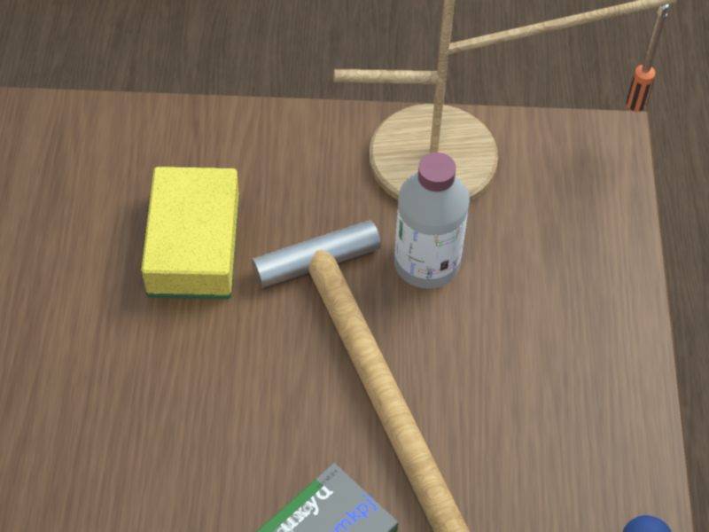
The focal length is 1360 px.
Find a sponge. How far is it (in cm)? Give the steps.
Position in the image: (190, 233)
Opposite edges: (185, 298), (195, 167)
Size in the image = sqrt((195 - 185)**2 + (298 - 167)**2) = 131 px
True size ~ 11.8 cm
Distance from the camera = focal length * true size / size in the image = 1360 * 11.8 / 131 = 122.5 cm
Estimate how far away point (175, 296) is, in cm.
116.1
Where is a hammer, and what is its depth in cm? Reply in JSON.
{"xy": [366, 356], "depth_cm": 110.5}
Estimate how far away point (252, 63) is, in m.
2.53
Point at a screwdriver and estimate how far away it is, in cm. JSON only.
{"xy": [645, 71], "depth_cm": 117.4}
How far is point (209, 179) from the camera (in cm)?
118.5
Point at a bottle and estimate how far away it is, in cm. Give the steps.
Position in the image: (431, 223)
Opposite edges: (397, 217), (465, 223)
Size in the image = sqrt((465 - 397)**2 + (223 - 217)**2) = 68 px
True size ~ 5.7 cm
Distance from the camera = focal length * true size / size in the image = 1360 * 5.7 / 68 = 114.0 cm
